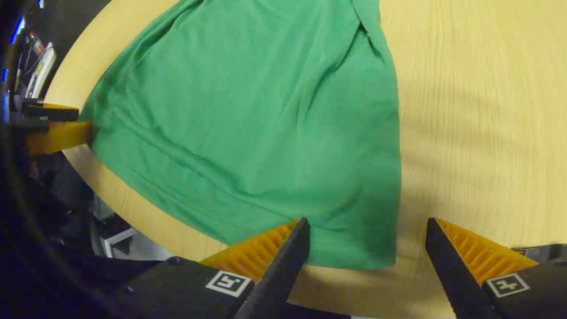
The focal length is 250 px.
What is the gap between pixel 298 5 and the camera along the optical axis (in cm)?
21.3

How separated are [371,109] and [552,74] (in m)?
0.209

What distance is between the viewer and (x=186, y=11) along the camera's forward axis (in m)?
0.244

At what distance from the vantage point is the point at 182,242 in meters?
0.176

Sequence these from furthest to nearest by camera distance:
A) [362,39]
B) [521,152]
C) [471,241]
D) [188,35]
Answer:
[188,35] > [362,39] > [521,152] > [471,241]

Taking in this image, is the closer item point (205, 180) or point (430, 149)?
point (430, 149)

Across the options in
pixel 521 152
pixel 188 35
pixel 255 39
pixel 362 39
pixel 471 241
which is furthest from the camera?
pixel 188 35

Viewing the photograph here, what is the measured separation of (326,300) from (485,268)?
104mm

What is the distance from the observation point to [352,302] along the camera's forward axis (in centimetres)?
13.5

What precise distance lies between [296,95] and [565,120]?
0.248m

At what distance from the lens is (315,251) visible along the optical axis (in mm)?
150

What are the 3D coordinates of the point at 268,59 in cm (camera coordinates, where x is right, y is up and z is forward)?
(-1.8, 9.4, 19.7)

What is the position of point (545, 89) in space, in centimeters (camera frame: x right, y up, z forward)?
(23.4, 6.5, 11.9)

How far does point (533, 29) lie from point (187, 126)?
393 millimetres

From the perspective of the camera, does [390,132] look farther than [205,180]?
No

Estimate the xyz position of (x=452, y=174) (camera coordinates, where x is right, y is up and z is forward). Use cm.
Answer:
(10.9, -1.6, 13.6)

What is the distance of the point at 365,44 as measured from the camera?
7.07 inches

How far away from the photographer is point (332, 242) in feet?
0.486

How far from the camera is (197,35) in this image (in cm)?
22.8

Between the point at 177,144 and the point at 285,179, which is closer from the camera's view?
the point at 285,179

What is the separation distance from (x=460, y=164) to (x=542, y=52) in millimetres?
197

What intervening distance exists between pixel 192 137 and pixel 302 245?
124 mm

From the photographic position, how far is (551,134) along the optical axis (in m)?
0.111
